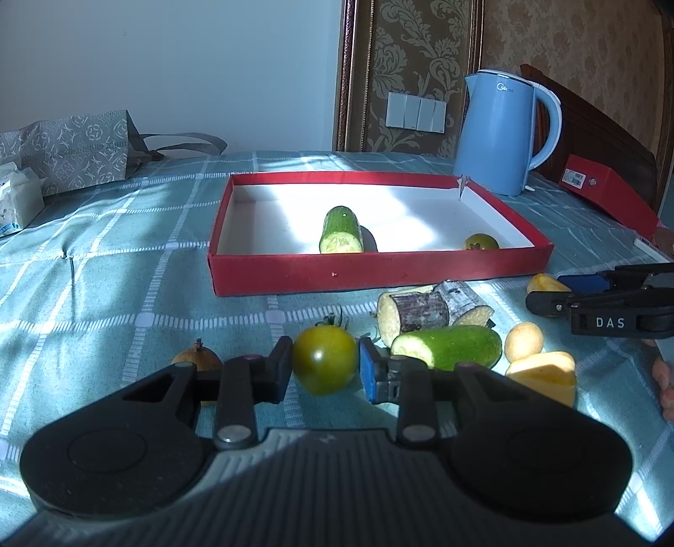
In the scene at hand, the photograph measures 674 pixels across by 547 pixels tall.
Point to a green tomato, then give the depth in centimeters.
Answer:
[481,242], 25.0 centimeters

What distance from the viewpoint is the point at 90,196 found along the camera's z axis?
1.213 ft

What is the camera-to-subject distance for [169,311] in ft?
0.636

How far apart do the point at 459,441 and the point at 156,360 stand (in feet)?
0.535

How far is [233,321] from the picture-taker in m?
0.195

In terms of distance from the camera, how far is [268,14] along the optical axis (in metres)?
0.539

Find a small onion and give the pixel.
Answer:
(195, 359)

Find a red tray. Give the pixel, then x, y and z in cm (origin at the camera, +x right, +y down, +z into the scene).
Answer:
(379, 274), at (3.8, 0.6, 22.4)

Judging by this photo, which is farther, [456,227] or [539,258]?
[456,227]

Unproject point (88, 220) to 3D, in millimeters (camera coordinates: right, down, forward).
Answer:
(-298, -58, 307)

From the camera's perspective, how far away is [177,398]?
0.070 metres

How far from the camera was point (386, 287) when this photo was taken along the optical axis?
0.770 feet

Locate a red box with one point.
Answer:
[611, 195]

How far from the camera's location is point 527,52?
2.339 ft

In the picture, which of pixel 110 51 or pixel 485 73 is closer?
pixel 485 73

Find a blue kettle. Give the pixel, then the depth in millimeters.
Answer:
[503,133], 468 millimeters

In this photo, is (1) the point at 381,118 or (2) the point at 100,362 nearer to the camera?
(2) the point at 100,362

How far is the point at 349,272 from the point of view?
21.7 cm

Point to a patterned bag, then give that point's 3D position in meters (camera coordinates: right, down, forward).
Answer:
(75,152), at (-0.410, -0.188, 0.364)

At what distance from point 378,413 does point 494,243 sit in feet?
0.608

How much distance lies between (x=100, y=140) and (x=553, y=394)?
24.02 inches

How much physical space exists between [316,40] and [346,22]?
0.087 meters

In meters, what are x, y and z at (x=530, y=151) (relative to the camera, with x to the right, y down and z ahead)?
(0.398, -0.225, 0.486)
